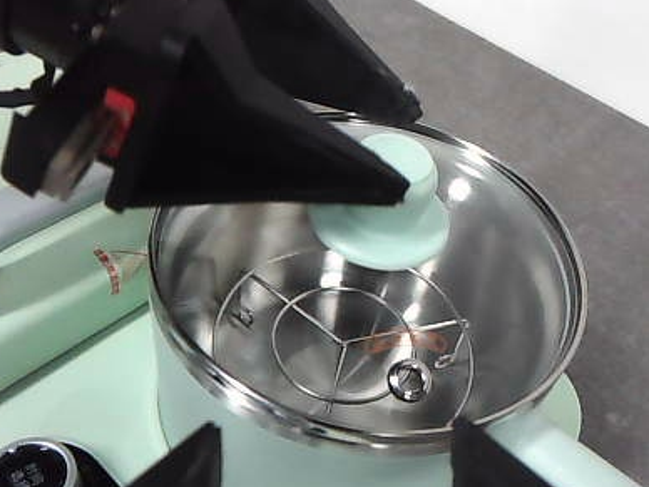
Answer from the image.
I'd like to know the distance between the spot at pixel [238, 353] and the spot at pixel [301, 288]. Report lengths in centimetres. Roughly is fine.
5cm
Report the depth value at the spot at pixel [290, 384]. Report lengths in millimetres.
303mm
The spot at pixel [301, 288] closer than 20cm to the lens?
no
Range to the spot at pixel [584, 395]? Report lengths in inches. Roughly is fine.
16in
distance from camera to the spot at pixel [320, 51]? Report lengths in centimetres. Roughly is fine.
26cm
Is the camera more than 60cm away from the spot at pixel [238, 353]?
no
